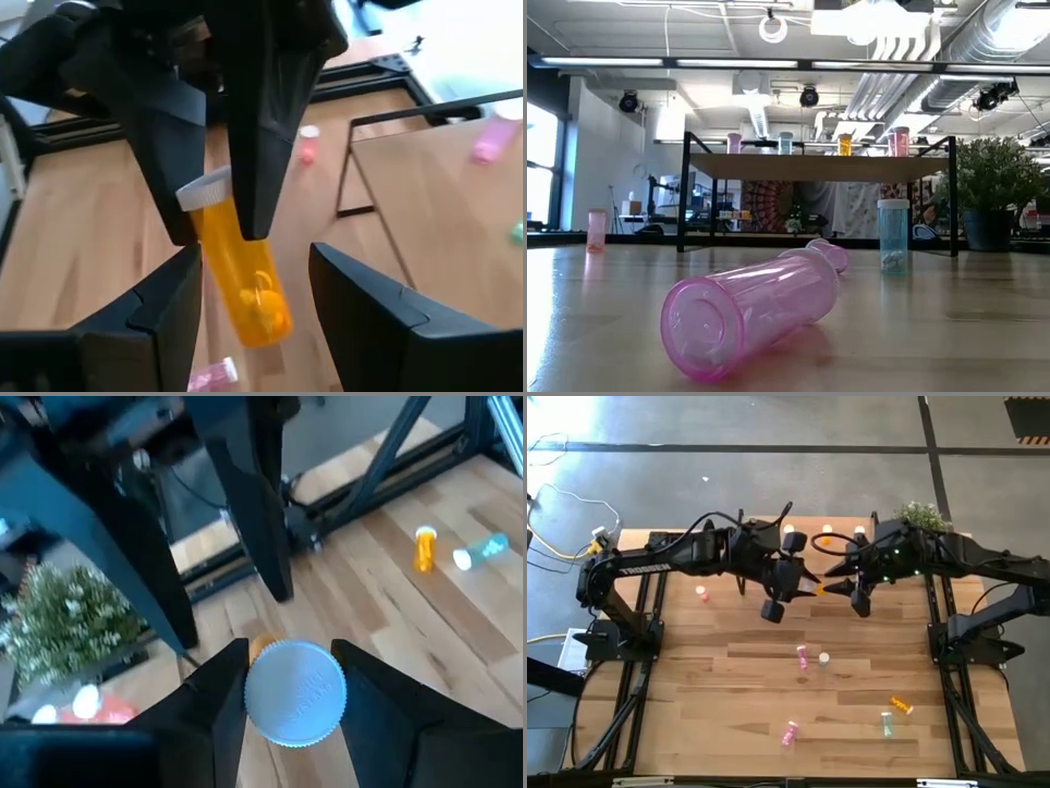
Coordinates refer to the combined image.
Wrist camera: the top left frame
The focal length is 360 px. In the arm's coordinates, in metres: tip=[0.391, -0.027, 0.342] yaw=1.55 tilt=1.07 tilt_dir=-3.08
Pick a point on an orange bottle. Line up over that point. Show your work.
Orange bottle: pixel (253, 289)
Going straight down, the gripper lands at: (267, 287)
Offset right in the image ≈ -0.005 m
Offset up in the image ≈ 0.000 m
Image right, in the arm's axes = (cos(yaw), sin(yaw)) = (cos(1.55), sin(1.55)) = (0.021, 1.000)
Image up, in the arm's axes = (-sin(yaw), cos(yaw)) = (-1.000, 0.021)
Move = offset right × image right + offset up × image up = -0.005 × (0.021, 1.000) + 0.000 × (-1.000, 0.021) = (0.000, -0.005) m
New position = tip + move = (0.391, -0.027) + (0.000, -0.005) = (0.391, -0.032) m
Length of the move = √(0.000² + (-0.005)²) = 0.005 m
Lined up before moving (within 0.02 m)? 0.005 < 0.02, so yes
